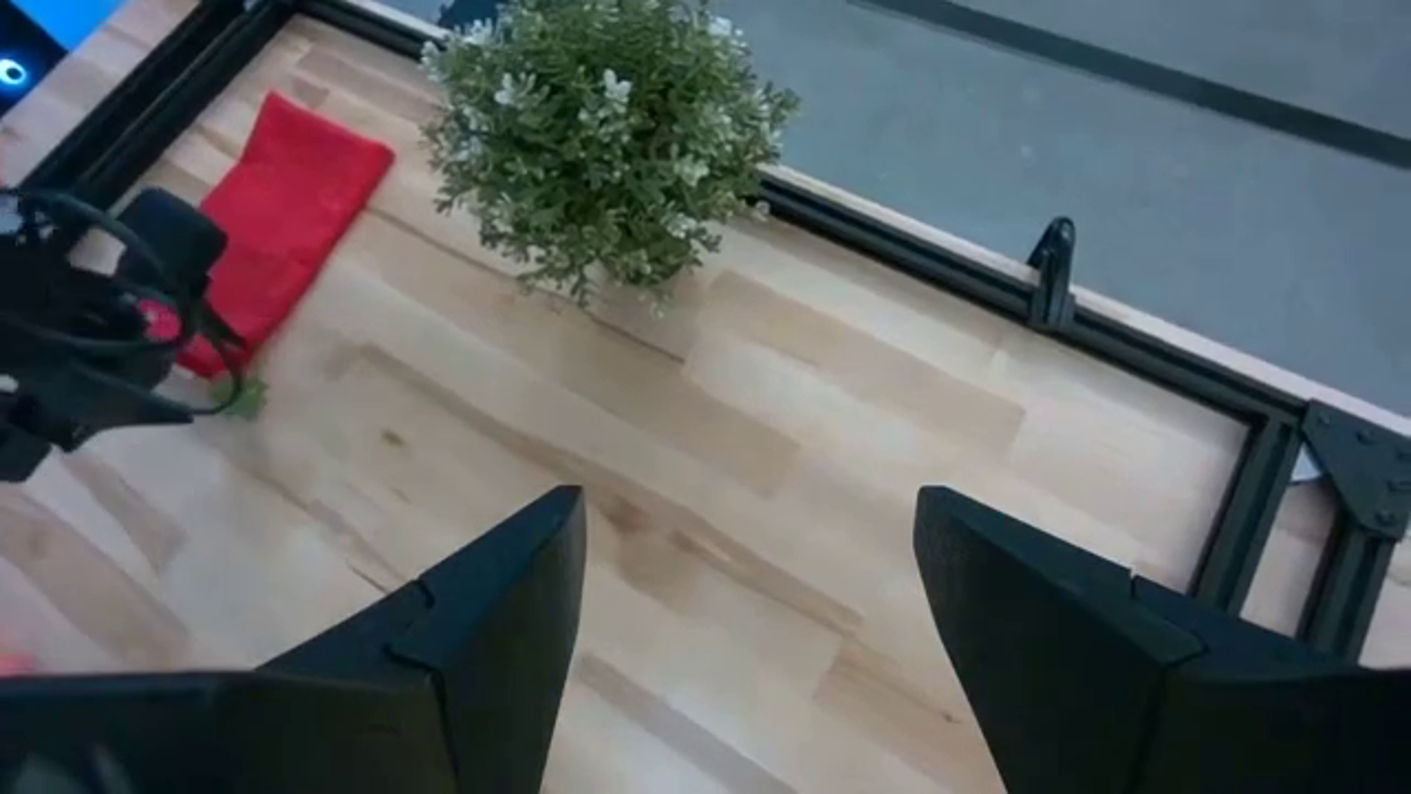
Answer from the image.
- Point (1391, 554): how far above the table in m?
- 0.018 m.
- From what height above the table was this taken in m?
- 0.448 m.
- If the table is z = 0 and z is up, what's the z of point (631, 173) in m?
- 0.156 m.
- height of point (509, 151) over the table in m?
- 0.169 m.
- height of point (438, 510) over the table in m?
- 0.000 m.
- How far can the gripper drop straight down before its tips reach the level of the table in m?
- 0.339 m.
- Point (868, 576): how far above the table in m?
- 0.000 m.
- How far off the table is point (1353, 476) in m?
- 0.024 m.
